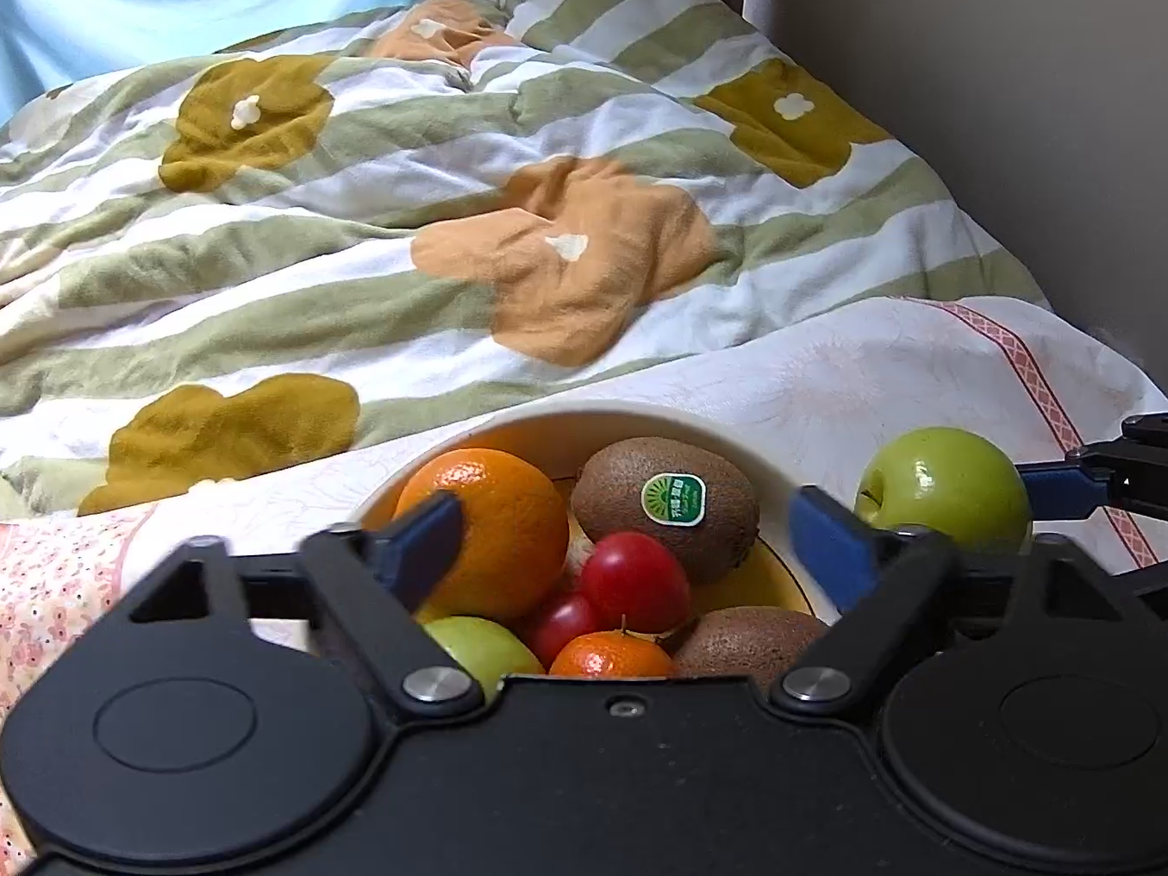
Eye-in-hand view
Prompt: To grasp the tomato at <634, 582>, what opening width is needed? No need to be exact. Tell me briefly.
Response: Looks like 3 cm.

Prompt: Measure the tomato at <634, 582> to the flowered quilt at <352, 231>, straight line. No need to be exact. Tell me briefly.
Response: Looks like 54 cm.

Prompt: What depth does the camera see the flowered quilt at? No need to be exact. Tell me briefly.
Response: 60 cm, roughly.

